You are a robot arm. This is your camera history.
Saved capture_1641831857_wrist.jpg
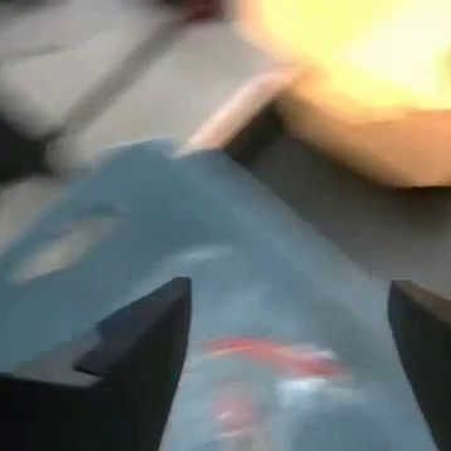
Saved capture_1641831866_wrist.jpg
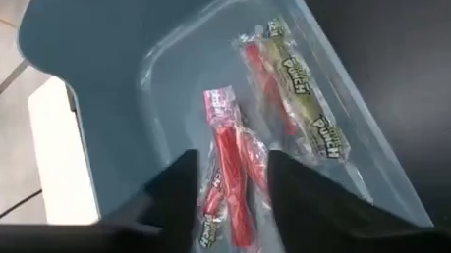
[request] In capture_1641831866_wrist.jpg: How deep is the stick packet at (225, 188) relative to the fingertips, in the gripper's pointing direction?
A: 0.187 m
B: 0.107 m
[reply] B
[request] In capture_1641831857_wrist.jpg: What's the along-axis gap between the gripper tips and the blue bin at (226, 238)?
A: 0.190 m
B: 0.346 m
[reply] A
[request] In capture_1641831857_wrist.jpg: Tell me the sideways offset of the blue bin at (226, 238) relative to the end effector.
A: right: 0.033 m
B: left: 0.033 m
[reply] B
